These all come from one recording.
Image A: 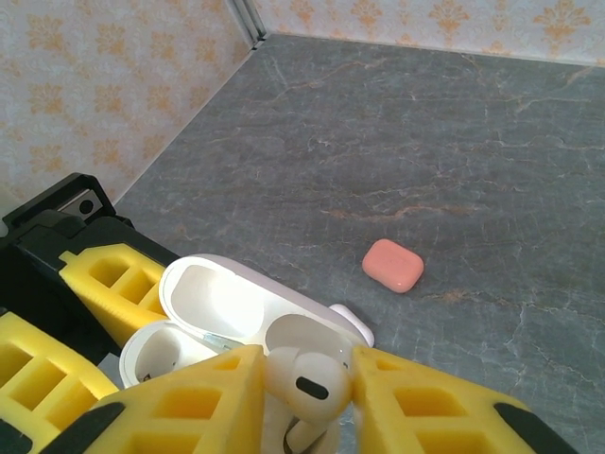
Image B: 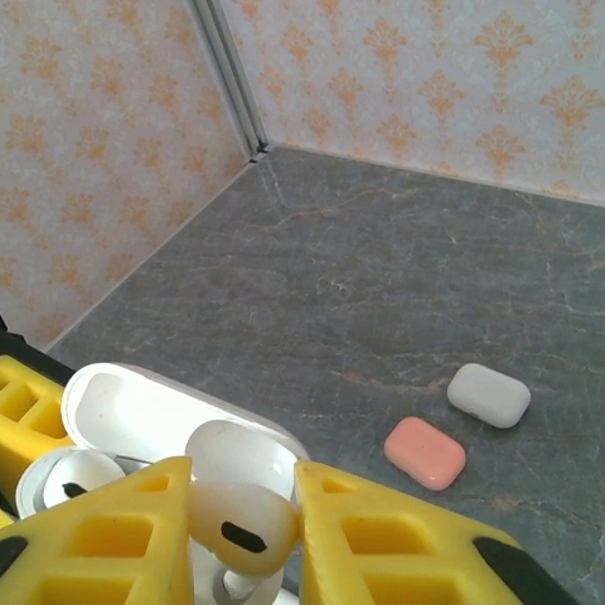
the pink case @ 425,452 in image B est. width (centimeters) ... 4
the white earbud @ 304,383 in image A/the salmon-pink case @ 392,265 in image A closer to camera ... white earbud
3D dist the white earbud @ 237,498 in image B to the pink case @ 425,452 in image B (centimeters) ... 35
